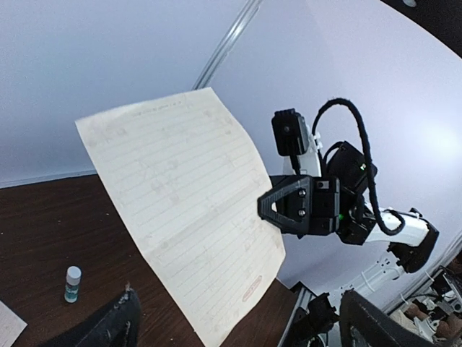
Across and up/down, how far is the sheet near column 180, row 168 from where the TCP is pointing? -> left 39 mm, up 29 mm
Are my finger tips less than 500 mm off from the glue stick? Yes or no? -> yes
How much does the wrist need to advance for the fingertips to be even with the sheet near column 180, row 168? -> 83 mm
